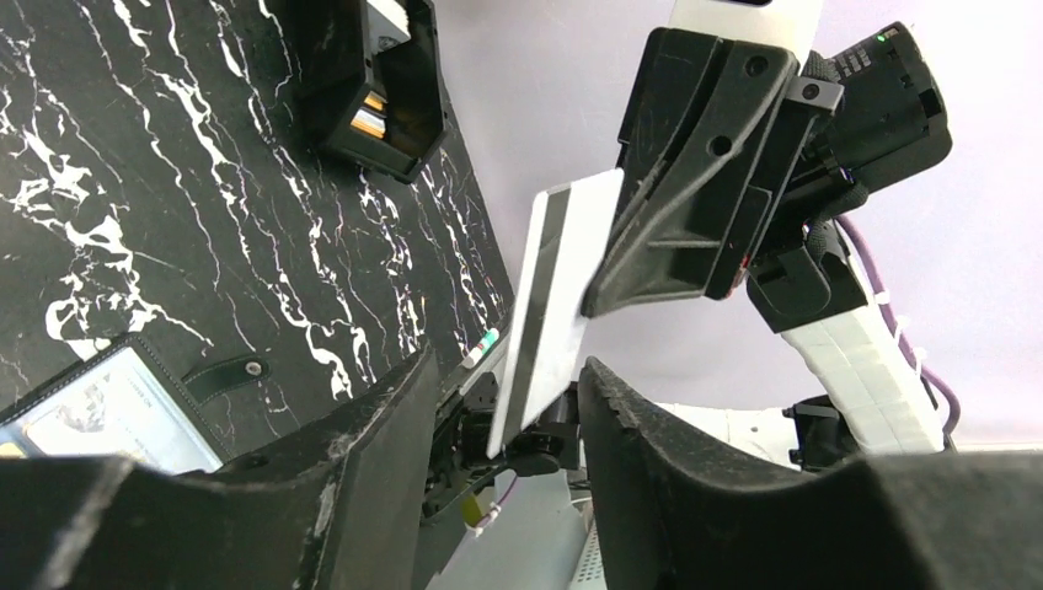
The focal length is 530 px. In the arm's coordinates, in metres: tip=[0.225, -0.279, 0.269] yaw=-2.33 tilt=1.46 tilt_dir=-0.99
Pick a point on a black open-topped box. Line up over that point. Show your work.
Black open-topped box: pixel (346, 73)
Going straight down, the gripper lands at: (33, 431)
Error right in the picture ~ 0.092 m
Error up in the picture ~ 0.297 m
Picture right, in the arm's axes = (cos(yaw), sin(yaw)) = (cos(-2.33), sin(-2.33)) = (-0.688, -0.725)
Picture up, in the arm's axes = (-sin(yaw), cos(yaw)) = (0.725, -0.688)
Move = error right * picture right + error up * picture up = 0.092 * (-0.688, -0.725) + 0.297 * (0.725, -0.688) = (0.152, -0.271) m
New position = tip + move = (0.225, -0.279) + (0.152, -0.271) = (0.377, -0.550) m
Length of the move = sqrt(0.152**2 + (-0.271)**2) = 0.311 m
Lined up already (within 0.02 m)? 0.311 >= 0.02, so no
